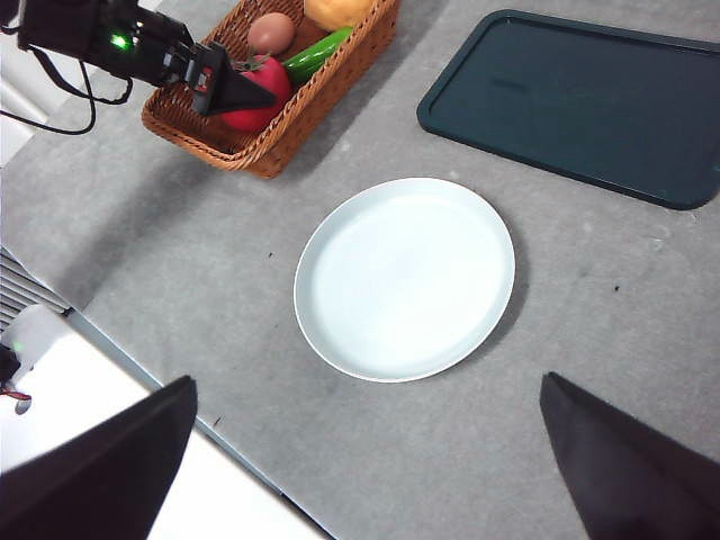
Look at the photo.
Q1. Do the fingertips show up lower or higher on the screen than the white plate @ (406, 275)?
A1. The fingertips are lower in the picture.

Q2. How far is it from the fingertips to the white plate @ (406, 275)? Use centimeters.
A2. roughly 30.7 centimeters

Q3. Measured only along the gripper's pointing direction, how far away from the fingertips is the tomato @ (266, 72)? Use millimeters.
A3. That'd be 432 millimeters.

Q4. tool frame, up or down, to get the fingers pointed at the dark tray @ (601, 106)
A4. In the gripper's frame, pointing straight at the dark tray @ (601, 106) requires the gripper to move up.

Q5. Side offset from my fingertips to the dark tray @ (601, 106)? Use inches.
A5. I'd say 7.9 inches right.

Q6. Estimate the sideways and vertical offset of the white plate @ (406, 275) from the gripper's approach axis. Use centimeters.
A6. Move the gripper 3.2 centimeters right and 8.8 centimeters down.

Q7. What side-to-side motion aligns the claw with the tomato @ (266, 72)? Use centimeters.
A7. It comes to 10.1 centimeters left.

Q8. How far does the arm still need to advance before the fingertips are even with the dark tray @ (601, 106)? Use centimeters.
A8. Approx. 35.7 centimeters.

